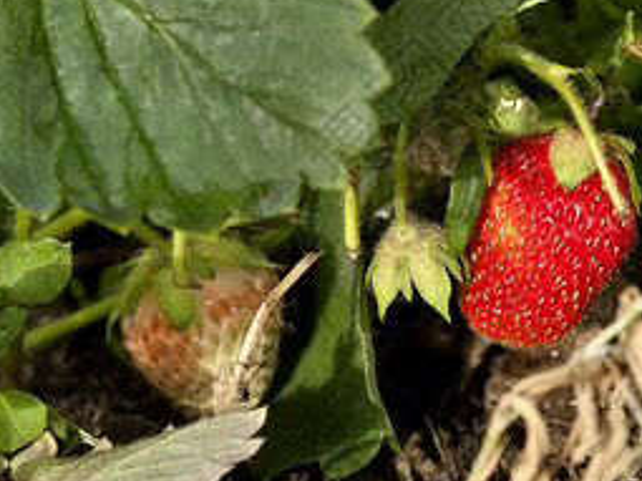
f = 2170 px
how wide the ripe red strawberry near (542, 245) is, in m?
about 0.022 meters
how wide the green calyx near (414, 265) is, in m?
about 0.013 meters
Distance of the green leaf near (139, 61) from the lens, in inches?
about 11.7 inches
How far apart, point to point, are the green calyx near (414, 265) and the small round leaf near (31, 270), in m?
about 0.056 meters
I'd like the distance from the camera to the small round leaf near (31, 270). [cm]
about 31.7 centimeters
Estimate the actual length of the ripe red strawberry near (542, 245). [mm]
about 33 millimeters
